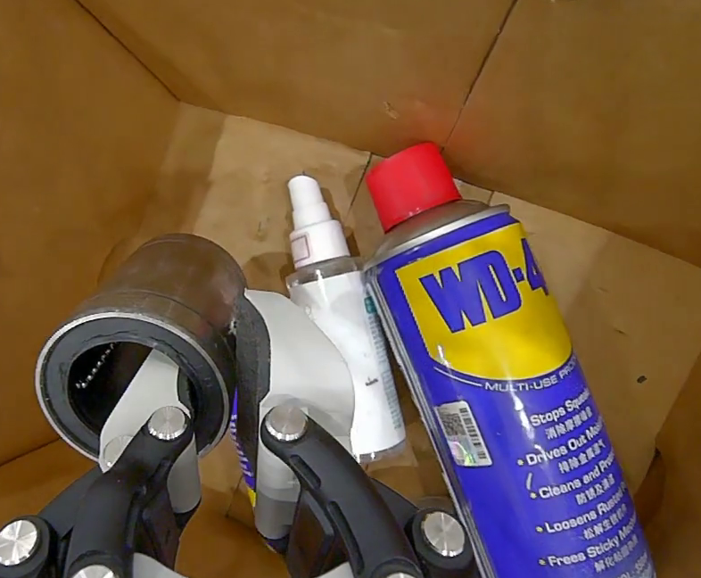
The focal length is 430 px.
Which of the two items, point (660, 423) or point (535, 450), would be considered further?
point (660, 423)

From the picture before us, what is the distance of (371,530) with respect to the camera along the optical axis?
72 millimetres

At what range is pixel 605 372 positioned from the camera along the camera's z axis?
0.750 feet

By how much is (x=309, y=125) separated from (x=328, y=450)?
179 millimetres

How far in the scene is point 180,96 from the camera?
0.22 meters

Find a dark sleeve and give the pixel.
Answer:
[162,287]

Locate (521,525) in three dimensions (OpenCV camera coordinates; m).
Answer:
(0.065, 0.091, 0.175)

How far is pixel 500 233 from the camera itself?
0.17 metres

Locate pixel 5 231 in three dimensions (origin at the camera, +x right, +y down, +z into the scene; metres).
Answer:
(-0.135, -0.023, 0.145)

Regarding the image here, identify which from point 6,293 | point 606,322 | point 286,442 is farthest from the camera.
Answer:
point 606,322

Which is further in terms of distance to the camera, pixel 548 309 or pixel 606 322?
pixel 606 322

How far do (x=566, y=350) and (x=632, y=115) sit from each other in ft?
0.28

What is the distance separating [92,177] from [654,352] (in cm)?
28.1

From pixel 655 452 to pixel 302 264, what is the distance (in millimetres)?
199

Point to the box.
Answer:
(289, 28)

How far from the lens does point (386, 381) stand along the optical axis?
0.20 m

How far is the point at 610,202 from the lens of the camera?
0.20 m

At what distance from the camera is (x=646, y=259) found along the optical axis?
0.22 m

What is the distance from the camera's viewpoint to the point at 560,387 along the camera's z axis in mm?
174
